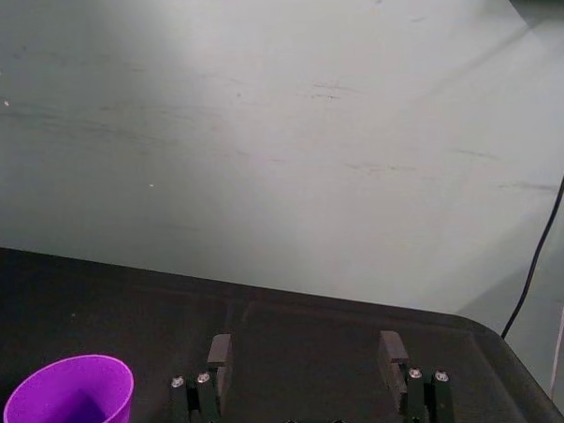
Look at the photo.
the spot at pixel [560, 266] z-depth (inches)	31
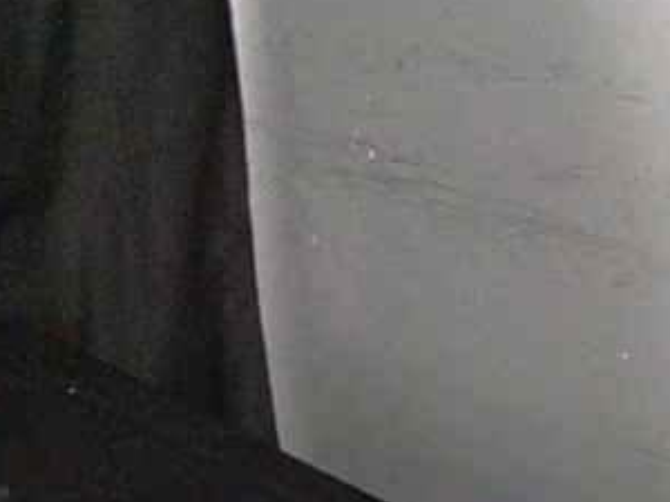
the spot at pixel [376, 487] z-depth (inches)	43
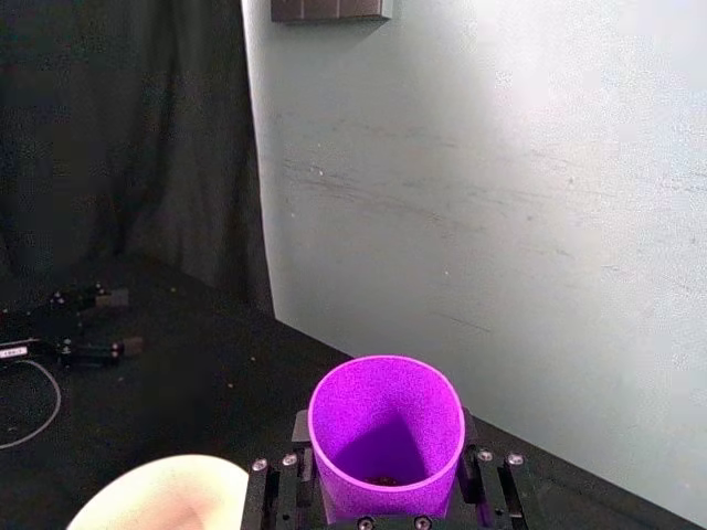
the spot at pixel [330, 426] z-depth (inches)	6
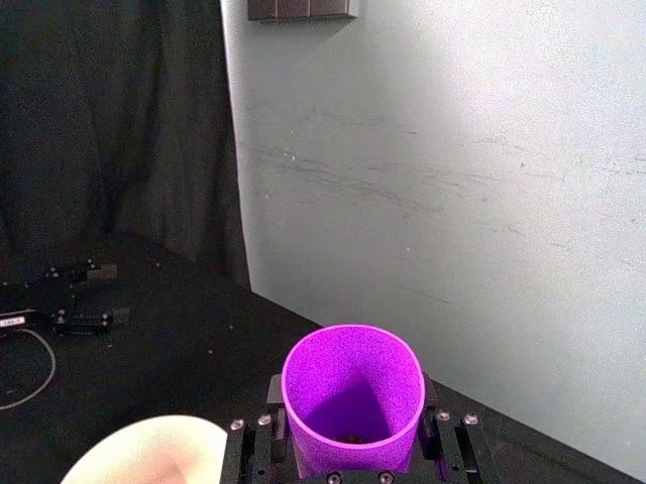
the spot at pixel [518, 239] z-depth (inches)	27
